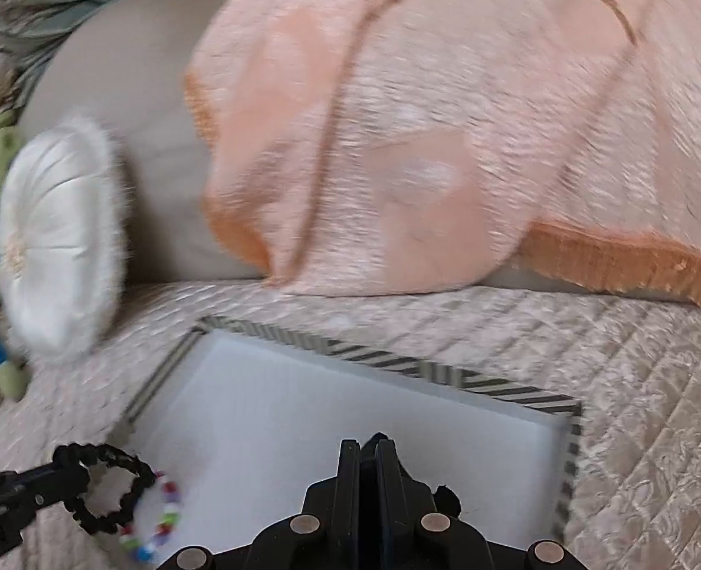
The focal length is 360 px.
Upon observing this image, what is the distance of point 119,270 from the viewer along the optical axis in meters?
0.394

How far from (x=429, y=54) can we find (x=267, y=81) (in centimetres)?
13.9

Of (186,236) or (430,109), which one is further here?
(186,236)

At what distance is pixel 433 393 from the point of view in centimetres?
24.1

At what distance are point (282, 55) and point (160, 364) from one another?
11.73 inches

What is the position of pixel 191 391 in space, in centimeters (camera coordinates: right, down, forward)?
(-15.1, 9.4, 30.8)

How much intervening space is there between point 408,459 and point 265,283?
0.945 ft

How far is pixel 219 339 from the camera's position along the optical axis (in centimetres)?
34.9

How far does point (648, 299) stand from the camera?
0.865 ft

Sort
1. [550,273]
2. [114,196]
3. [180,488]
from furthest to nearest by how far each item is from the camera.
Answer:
[114,196]
[550,273]
[180,488]

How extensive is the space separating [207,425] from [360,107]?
0.298 metres

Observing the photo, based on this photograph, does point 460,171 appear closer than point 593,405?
No

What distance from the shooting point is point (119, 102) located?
1.278 feet

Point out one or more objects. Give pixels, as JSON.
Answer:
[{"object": "bracelet", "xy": [110, 494]}]

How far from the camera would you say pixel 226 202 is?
344 mm

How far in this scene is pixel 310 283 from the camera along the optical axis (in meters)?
0.386

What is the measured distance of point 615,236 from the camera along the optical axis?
235 mm

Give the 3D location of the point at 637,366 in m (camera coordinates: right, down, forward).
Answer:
(0.229, 0.051, 0.218)
